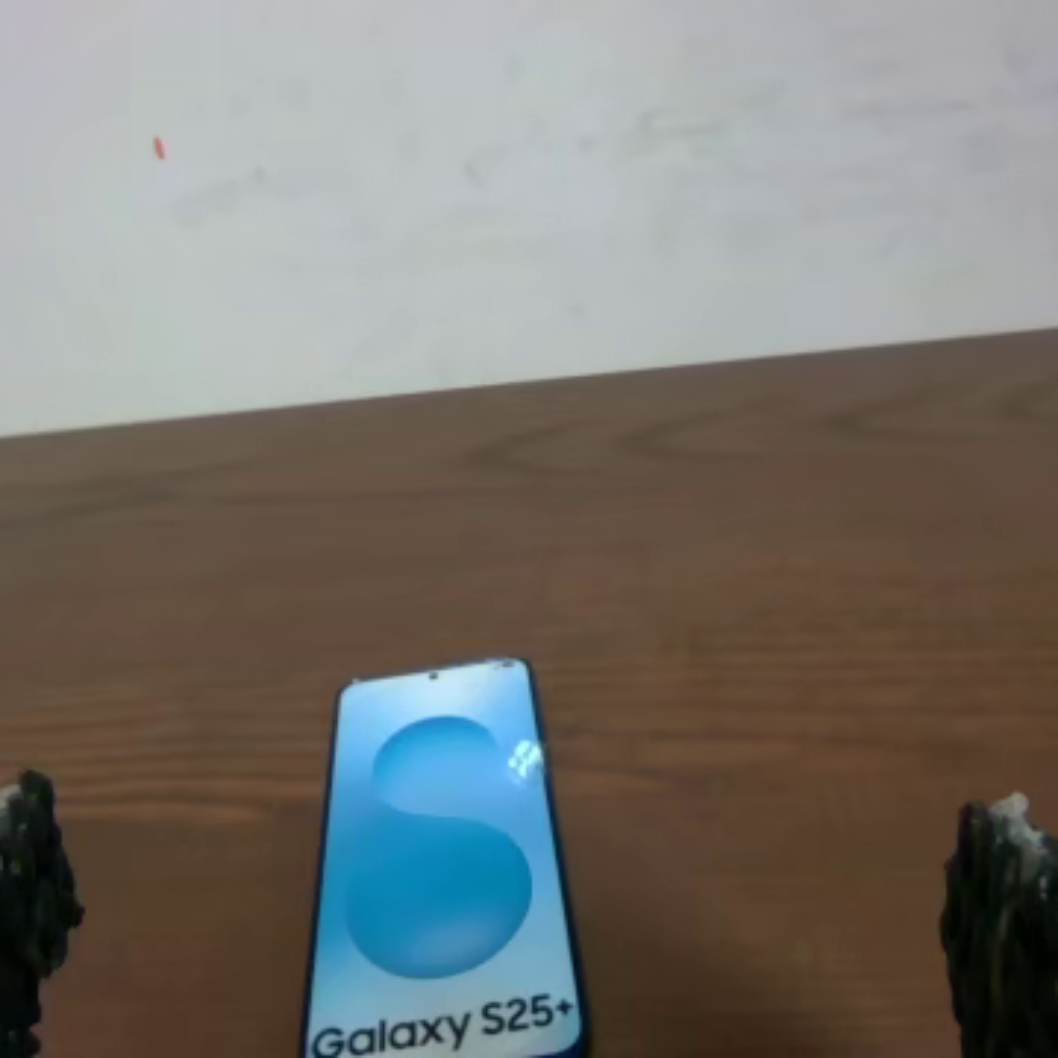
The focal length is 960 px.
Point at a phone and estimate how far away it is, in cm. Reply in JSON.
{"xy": [445, 953], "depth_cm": 26.3}
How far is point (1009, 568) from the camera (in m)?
0.395
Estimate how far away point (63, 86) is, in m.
0.535
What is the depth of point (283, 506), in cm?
51.3
